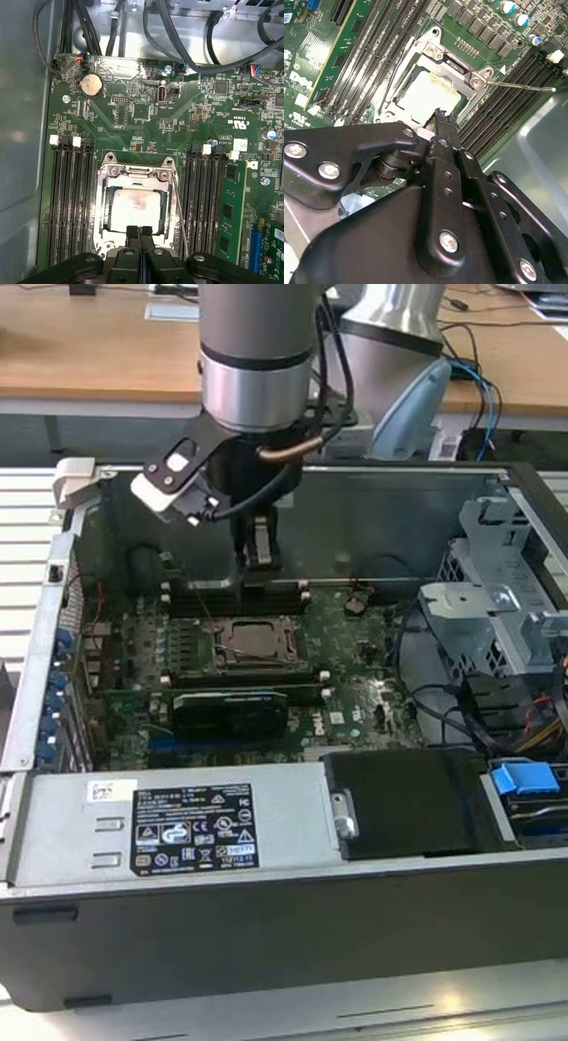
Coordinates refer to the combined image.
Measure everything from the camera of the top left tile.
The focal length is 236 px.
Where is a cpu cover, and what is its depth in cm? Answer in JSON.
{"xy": [134, 172], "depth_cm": 21.6}
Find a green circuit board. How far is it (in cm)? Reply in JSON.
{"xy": [134, 112], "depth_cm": 22.3}
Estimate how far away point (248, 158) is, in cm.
22.1
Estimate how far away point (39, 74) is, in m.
0.20
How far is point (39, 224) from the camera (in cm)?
22.2
